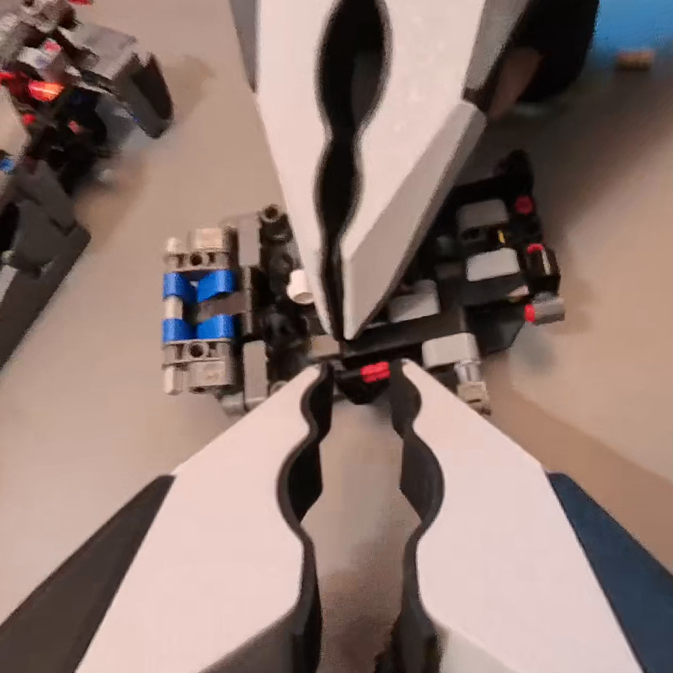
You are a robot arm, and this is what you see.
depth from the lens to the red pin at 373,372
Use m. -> It's about 0.154 m away.
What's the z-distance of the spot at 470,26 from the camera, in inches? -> I'd say 4.9 in.
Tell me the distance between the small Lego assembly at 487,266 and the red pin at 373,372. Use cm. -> About 4.5 cm, straight-line.
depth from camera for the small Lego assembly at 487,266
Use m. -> It's 0.160 m away.
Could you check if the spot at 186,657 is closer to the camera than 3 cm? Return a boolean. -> false
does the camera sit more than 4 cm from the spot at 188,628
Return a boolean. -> true
